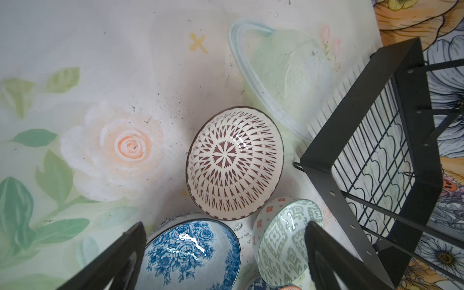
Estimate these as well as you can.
Could the gripper sweep through the whole right half of the photo and hit the part of the dish rack located at (373,149)? Format: JSON
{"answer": "yes"}
If the photo were rotated 360 degrees, which side would the dish rack located at (373,149) end up on, right or left? Format: JSON
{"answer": "right"}
